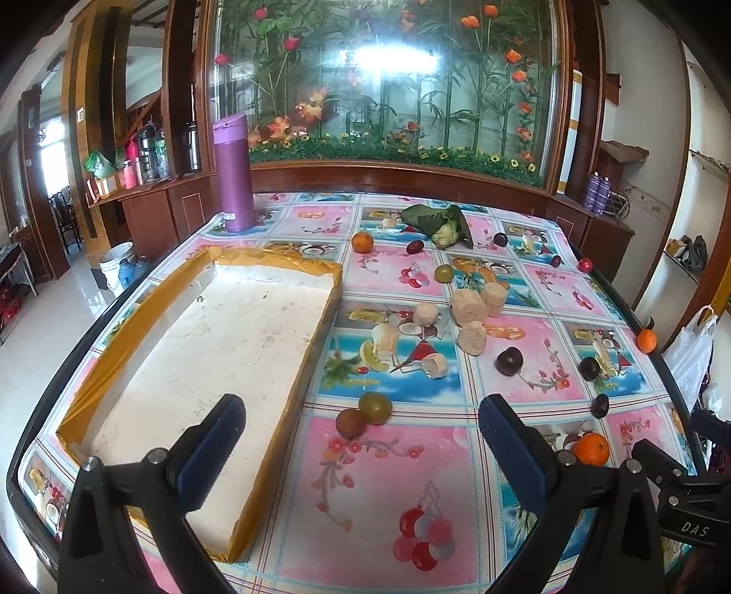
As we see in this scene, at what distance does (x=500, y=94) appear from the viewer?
91.5cm

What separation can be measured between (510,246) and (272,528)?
543 millimetres

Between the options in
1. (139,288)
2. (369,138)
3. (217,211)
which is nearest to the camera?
(139,288)

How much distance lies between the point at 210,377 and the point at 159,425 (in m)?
0.07

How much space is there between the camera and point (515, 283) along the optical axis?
368 millimetres

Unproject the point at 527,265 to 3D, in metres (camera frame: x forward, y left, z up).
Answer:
(0.415, -0.284, 0.084)

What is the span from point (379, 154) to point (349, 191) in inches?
9.22

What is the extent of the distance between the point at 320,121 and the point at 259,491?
1390 millimetres

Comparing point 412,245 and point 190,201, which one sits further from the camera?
point 190,201

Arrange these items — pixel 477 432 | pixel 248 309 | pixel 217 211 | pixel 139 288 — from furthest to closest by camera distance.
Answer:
pixel 217 211 > pixel 139 288 > pixel 248 309 > pixel 477 432

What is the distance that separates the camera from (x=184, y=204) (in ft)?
3.87

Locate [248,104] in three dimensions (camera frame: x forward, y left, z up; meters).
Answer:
(1.023, 0.562, 1.049)

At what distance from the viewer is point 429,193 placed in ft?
3.91

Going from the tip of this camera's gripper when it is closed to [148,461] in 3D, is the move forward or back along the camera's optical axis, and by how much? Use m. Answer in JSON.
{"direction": "back", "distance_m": 0.074}

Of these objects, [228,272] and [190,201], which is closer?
[228,272]

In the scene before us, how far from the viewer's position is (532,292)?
354 millimetres

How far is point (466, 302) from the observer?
0.896 ft

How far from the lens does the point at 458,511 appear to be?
14.5 cm

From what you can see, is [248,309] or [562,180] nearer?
[248,309]

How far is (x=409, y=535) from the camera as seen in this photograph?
13.4 cm

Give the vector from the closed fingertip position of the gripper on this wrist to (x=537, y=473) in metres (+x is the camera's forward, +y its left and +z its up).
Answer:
(-0.071, -0.050, -0.011)

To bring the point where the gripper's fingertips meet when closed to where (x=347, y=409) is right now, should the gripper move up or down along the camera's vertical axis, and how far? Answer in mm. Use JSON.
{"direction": "down", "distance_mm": 33}

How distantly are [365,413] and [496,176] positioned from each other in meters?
1.38

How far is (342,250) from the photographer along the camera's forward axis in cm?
41.2

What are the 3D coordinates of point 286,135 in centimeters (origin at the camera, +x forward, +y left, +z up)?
(109.9, 35.4, 85.2)

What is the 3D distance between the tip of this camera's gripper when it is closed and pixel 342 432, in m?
0.07

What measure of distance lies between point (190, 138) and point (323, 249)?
1.41 metres
